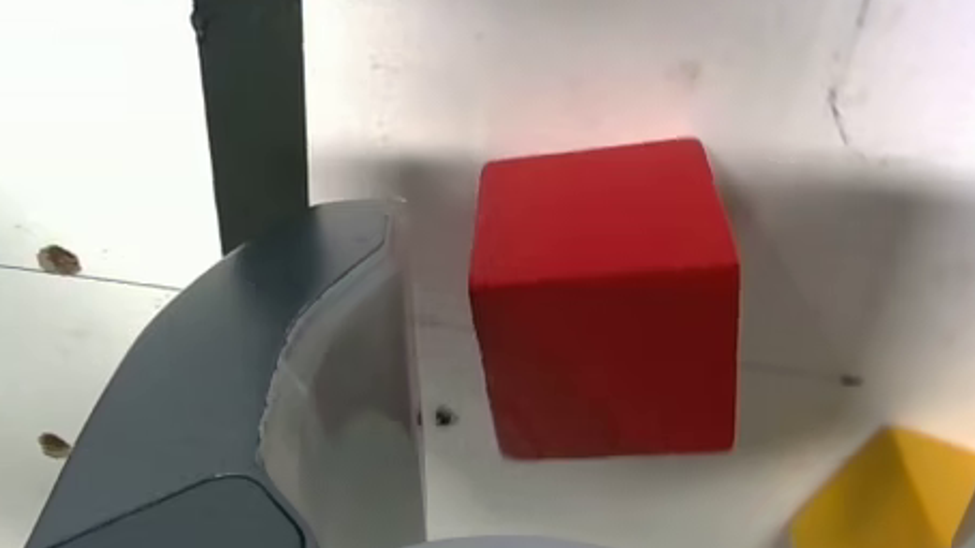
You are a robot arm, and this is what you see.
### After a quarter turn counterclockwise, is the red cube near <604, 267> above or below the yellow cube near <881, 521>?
below

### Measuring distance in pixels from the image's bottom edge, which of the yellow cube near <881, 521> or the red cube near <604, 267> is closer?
the yellow cube

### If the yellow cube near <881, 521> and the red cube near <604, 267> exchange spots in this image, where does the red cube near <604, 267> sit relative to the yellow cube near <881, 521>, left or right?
right

